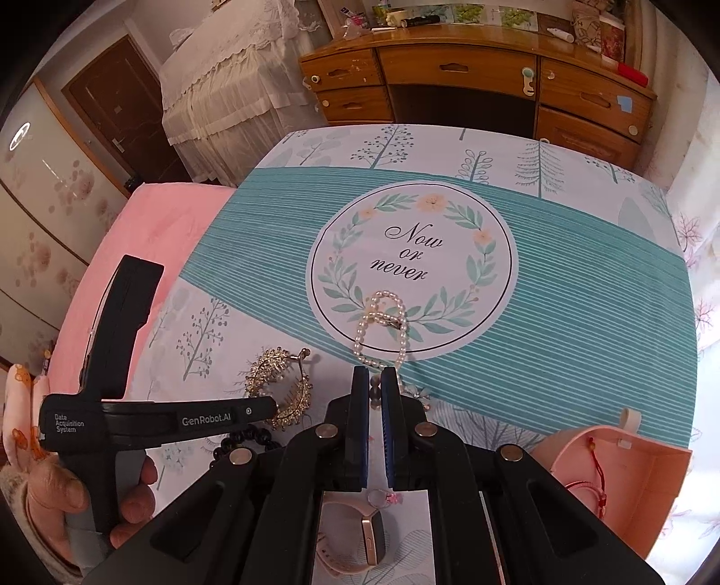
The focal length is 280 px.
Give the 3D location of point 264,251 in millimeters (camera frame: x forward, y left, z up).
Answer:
(310, 129, 70)

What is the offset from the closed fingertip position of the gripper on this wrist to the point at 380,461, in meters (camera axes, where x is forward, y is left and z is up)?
(0.053, -0.006, -0.075)

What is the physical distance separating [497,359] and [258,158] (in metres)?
1.512

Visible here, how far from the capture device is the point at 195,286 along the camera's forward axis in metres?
0.326

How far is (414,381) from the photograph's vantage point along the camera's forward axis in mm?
203

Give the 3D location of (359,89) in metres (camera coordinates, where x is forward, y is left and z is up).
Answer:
(0.764, 0.043, 0.799)

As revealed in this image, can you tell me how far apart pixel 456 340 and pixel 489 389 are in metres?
0.047

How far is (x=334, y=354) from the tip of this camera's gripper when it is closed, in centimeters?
10.5

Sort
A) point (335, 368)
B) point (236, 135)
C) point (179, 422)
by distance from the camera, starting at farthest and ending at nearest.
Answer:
point (236, 135) → point (335, 368) → point (179, 422)

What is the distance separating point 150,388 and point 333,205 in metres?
0.349

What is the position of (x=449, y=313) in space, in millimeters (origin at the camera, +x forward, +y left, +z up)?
(219, -64, -4)

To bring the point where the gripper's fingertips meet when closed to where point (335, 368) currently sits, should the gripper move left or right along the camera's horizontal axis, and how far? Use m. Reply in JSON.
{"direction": "left", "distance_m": 0.031}

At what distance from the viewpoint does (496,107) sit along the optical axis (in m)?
0.604

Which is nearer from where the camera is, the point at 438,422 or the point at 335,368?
the point at 438,422

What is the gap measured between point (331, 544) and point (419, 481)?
0.561ft

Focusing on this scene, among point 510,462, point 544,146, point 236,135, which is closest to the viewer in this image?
point 510,462

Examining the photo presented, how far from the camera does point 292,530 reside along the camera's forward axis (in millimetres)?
43

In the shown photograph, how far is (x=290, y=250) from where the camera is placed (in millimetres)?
298

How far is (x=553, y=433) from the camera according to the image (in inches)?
6.12

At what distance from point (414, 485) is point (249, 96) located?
1356mm

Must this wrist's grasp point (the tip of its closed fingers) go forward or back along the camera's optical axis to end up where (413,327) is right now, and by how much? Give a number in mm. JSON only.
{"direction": "forward", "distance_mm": 93}

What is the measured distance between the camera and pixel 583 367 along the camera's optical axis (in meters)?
0.167

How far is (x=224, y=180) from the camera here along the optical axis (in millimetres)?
1536

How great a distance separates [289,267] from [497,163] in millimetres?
279

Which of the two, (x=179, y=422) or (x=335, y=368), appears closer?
(x=179, y=422)

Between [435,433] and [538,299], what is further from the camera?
[538,299]

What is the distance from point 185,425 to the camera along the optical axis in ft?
0.327
